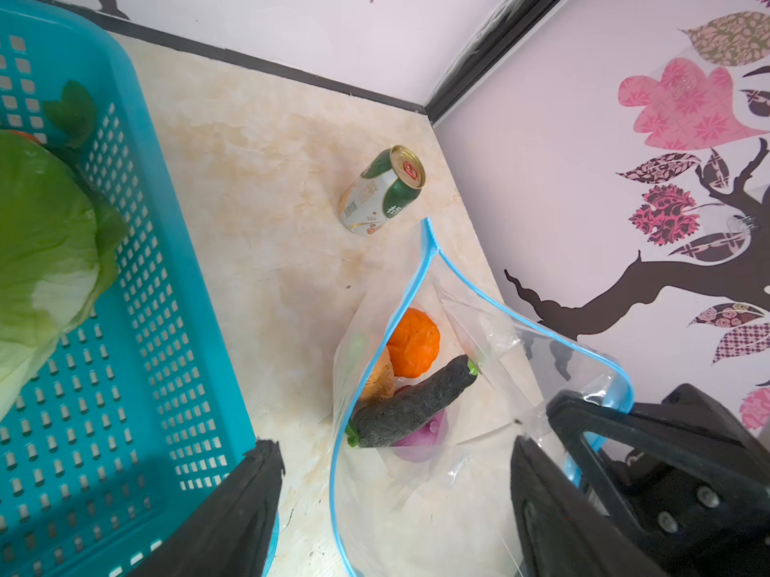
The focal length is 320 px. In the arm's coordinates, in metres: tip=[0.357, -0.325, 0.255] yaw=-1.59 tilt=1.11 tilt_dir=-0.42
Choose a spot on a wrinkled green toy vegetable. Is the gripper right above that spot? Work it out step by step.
Wrinkled green toy vegetable: pixel (389, 419)
Spot straight below the gripper: (205, 466)
Gap right in the picture ≈ 0.129 m
Gap up in the picture ≈ 0.034 m
Picture right, in the arm's axes = (cos(yaw), sin(yaw)) = (cos(-1.59), sin(-1.59)) = (-0.019, -1.000)
Picture up, in the arm's axes = (-sin(yaw), cos(yaw)) = (1.000, -0.019)
Move = gap right × picture right + gap up × picture up = 0.129 × (-0.019, -1.000) + 0.034 × (1.000, -0.019) = (0.032, -0.130) m
Goal = tip + move = (0.357, -0.325) + (0.032, -0.130) = (0.389, -0.455) m
Length of the move = √(0.032² + (-0.130)²) = 0.134 m
Lined up (within 0.02 m)? 0.134 ≥ 0.02, so no
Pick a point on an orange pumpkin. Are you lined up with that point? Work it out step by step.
Orange pumpkin: pixel (414, 339)
Spot straight below the gripper: (205, 466)
Gap right in the picture ≈ 0.173 m
Gap up in the picture ≈ 0.115 m
Picture right, in the arm's axes = (cos(yaw), sin(yaw)) = (cos(-1.59), sin(-1.59)) = (-0.019, -1.000)
Picture up, in the arm's axes = (-sin(yaw), cos(yaw)) = (1.000, -0.019)
Move = gap right × picture right + gap up × picture up = 0.173 × (-0.019, -1.000) + 0.115 × (1.000, -0.019) = (0.112, -0.175) m
Goal = tip + move = (0.357, -0.325) + (0.112, -0.175) = (0.469, -0.500) m
Length of the move = √(0.112² + (-0.175)²) = 0.208 m
Lined up (within 0.02 m)? 0.208 ≥ 0.02, so no
